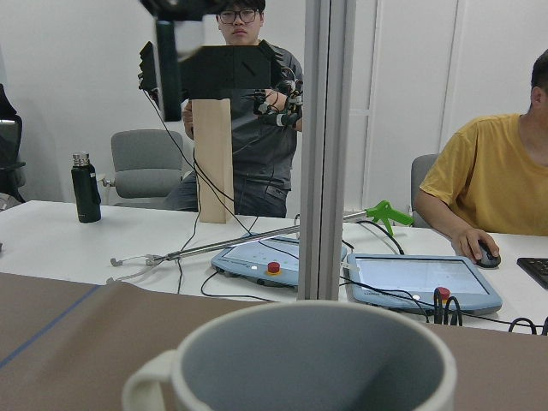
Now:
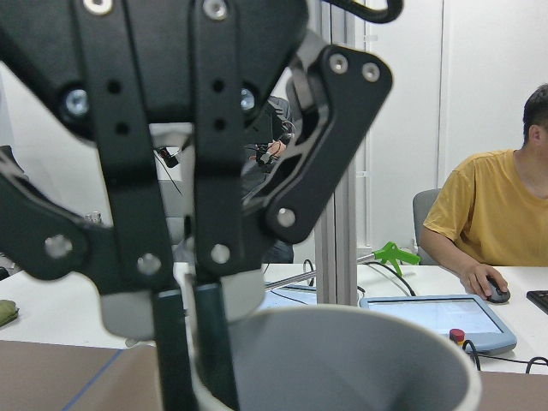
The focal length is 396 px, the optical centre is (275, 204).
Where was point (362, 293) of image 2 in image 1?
[351, 249]
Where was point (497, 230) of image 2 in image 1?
[493, 196]
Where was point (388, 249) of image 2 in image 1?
[381, 208]
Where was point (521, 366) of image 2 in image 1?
[503, 326]
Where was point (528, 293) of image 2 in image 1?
[519, 259]
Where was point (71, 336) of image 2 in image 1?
[53, 273]
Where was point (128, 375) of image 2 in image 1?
[103, 310]
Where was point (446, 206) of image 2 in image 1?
[444, 169]
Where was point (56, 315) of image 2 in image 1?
[40, 252]
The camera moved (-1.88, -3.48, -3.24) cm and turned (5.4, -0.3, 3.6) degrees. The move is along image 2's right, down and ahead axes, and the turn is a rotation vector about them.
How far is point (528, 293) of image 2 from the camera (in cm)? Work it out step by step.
Same point in image 1: (519, 259)
Lens distortion: small
With the camera's turn undone = (519, 259) rotated by (-5.4, 0.3, -3.6) degrees = (530, 282)
Shift in y = 282 - 293 = -11 px
Pixels from centre = 282 - 204 = 78 px
Depth = (focal length * move down - pixels from centre * move ahead) / shift = (396 * (-3.48) - 78 * (-3.24)) / (-11) = (-1378.08 - (-252.72)) / (-11) = -1125.36 / (-11) = 102.3 cm
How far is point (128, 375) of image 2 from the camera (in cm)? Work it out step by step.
Same point in image 1: (103, 310)
Lens distortion: small
With the camera's turn undone = (103, 310) rotated by (-5.4, 0.3, -3.6) degrees = (108, 362)
Shift in x = 108 - 128 = -20 px
Pixels from centre = 108 - 275 = -167 px
Depth = (focal length * move right - pixels from centre * move ahead) / shift = (396 * (-1.88) - (-167) * (-3.24)) / (-20) = (-744.48 - 541.08) / (-20) = -1285.56 / (-20) = 64.3 cm
